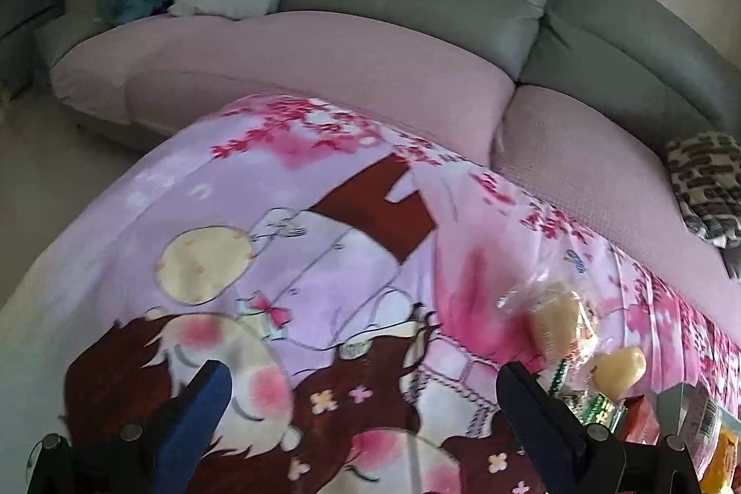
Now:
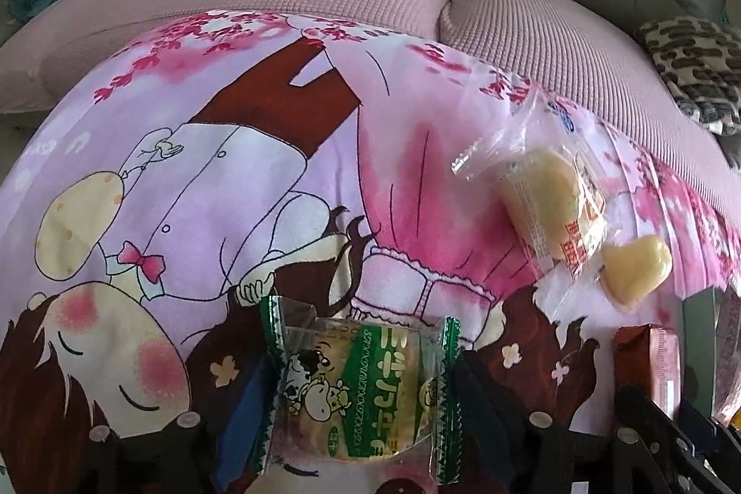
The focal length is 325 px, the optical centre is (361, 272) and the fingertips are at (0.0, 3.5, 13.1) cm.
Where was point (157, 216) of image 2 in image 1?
[285, 279]
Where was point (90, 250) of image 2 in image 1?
[221, 289]
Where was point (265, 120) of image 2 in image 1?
[369, 227]
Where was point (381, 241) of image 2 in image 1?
[443, 331]
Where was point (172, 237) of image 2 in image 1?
[298, 298]
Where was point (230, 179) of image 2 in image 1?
[345, 267]
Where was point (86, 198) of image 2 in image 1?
[217, 245]
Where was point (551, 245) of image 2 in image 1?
[558, 357]
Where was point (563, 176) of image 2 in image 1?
[571, 311]
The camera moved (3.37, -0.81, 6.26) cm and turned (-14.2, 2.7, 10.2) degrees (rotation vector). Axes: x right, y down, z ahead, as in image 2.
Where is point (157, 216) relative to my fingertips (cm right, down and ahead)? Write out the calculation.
In image 1: (285, 279)
Lens distortion: too large to triangulate
Depth ≈ 12.2 cm
Right of the camera ≈ -9.1 cm
Down from the camera ≈ -2.5 cm
Offset = (right, down, depth) − fingertips = (-9.1, -2.5, 12.2) − (0.0, 3.5, 13.1) = (-9.1, -6.0, -0.9) cm
Between the fingers? no
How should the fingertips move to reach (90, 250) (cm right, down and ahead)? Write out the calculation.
In image 1: (221, 289)
Lens distortion: too large to triangulate
Depth ≈ 11.3 cm
Right of the camera ≈ -12.8 cm
Down from the camera ≈ -1.0 cm
Offset = (right, down, depth) − fingertips = (-12.8, -1.0, 11.3) − (0.0, 3.5, 13.1) = (-12.8, -4.5, -1.8) cm
Between the fingers? no
